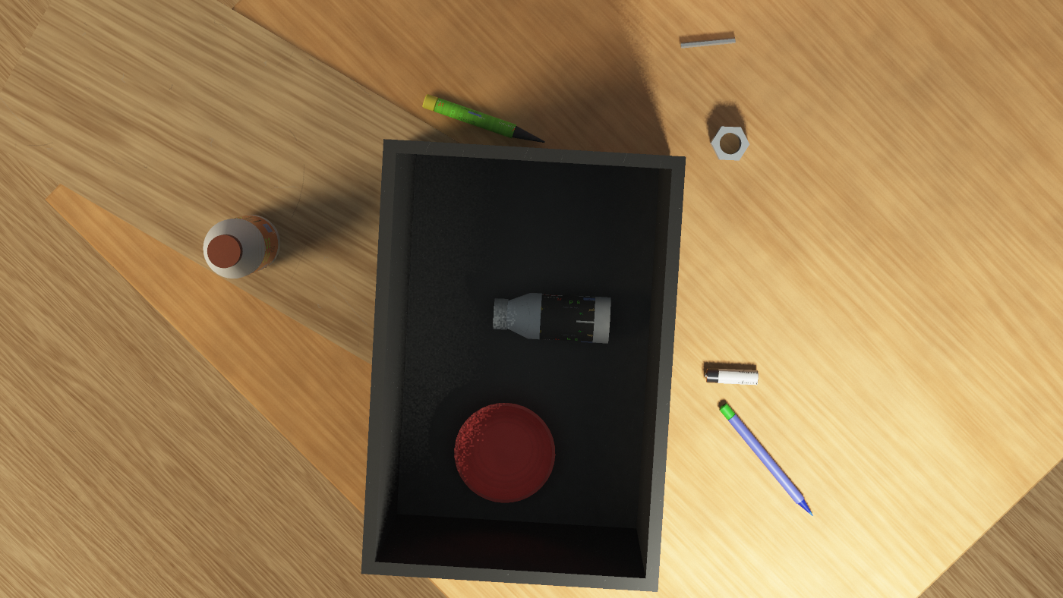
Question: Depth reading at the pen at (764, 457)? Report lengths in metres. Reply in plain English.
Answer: Close to 1.85 meters.

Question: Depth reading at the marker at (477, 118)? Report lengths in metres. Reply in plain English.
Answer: Close to 1.82 meters.

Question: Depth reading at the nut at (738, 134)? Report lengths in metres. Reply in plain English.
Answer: Close to 1.81 meters.

